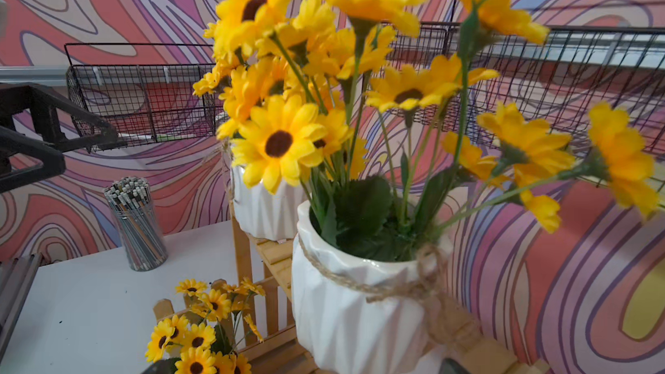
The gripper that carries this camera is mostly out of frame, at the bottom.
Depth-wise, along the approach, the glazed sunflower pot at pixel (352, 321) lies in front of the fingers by 3.6 cm.
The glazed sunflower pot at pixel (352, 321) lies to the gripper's right.
